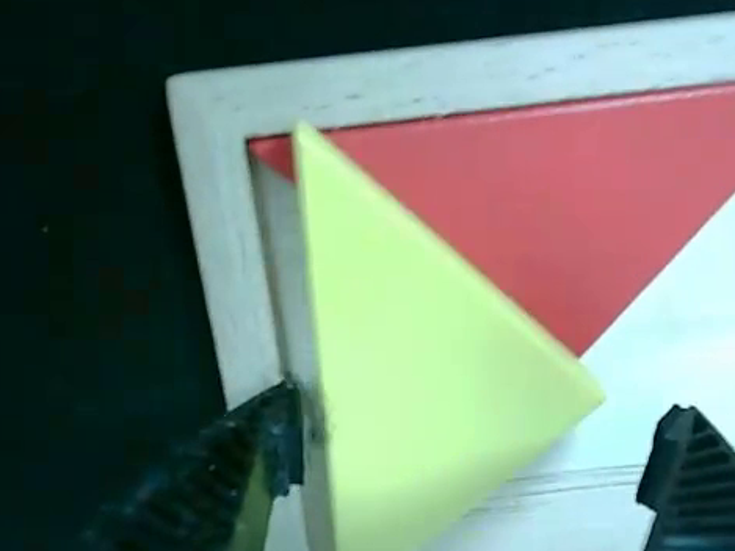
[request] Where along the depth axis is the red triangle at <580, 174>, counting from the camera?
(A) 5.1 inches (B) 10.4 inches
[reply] (A) 5.1 inches
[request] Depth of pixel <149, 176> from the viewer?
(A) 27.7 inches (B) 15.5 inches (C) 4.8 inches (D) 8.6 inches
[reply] (C) 4.8 inches
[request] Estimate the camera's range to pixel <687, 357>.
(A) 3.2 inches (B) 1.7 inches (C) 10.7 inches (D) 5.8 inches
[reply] (D) 5.8 inches
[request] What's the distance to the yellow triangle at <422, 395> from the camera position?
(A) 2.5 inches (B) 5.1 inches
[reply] (B) 5.1 inches
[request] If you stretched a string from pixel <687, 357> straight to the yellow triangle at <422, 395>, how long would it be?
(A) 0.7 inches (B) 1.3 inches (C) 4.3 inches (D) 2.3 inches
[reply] (D) 2.3 inches
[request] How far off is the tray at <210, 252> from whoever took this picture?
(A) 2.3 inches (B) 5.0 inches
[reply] (B) 5.0 inches
